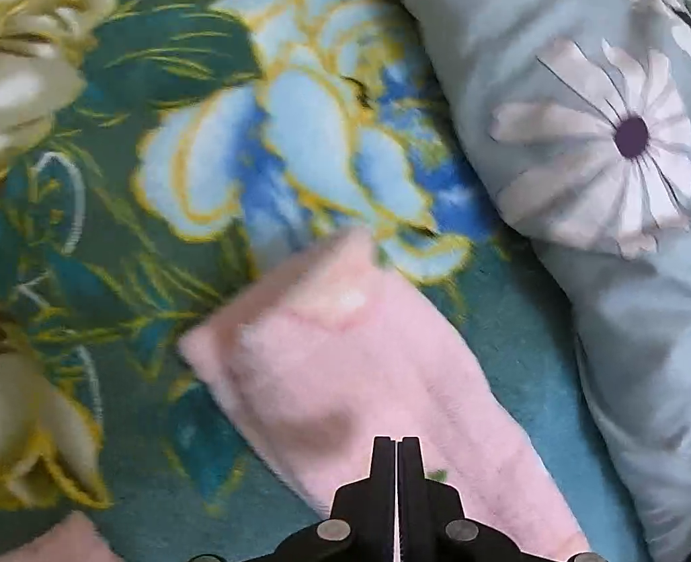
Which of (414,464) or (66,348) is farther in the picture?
(66,348)

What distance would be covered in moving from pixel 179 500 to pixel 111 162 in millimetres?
141

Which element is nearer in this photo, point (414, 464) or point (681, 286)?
point (414, 464)

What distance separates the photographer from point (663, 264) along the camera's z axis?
0.533ft

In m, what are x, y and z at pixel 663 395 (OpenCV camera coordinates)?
(0.164, 0.055, 0.161)

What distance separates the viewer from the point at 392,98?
201 mm

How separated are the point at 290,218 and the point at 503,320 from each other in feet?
0.379

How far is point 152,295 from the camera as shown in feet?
0.493

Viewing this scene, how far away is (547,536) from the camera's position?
15.7 cm

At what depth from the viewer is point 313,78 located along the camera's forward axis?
18.9cm

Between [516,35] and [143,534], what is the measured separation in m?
0.272

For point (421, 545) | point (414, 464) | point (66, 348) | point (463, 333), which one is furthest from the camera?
point (463, 333)

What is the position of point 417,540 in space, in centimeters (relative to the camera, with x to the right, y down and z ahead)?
(1.4, 5.2, 7.1)

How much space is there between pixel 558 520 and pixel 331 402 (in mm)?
134

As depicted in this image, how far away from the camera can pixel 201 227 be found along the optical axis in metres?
0.162

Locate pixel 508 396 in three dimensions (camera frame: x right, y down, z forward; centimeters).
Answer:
(8.2, 5.7, 19.0)

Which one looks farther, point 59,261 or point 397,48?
point 397,48

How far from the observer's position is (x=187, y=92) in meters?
0.168

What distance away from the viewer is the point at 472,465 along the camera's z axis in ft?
0.529

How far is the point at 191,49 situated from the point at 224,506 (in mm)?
207

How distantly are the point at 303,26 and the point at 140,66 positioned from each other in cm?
8.6

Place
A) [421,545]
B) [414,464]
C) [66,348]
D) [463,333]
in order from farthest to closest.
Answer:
[463,333]
[66,348]
[414,464]
[421,545]

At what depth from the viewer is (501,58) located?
0.160 metres
